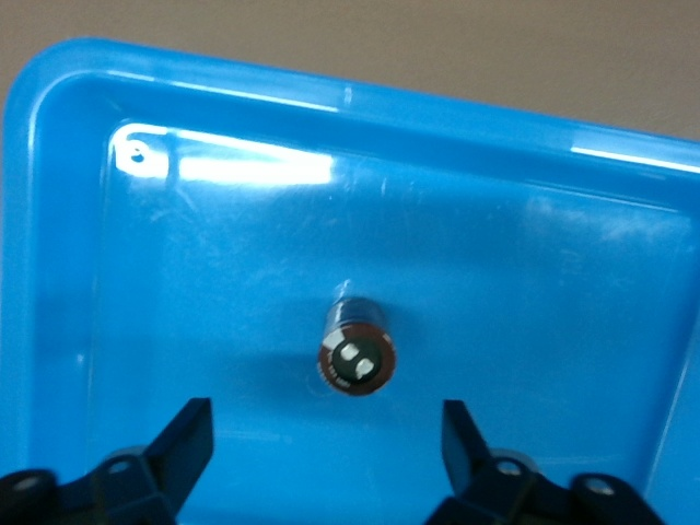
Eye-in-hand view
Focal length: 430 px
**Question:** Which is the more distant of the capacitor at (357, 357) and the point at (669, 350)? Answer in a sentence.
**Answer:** Looking at the capacitor at (357, 357) and the point at (669, 350), the one further back is the point at (669, 350).

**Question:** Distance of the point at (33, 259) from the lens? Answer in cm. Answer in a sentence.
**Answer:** The camera's distance to the point at (33, 259) comes out to 16.9 cm.

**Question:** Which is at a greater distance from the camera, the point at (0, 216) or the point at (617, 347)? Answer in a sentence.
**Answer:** Ranking the point at (0, 216) and the point at (617, 347) by depth, the farther comes out as the point at (617, 347).

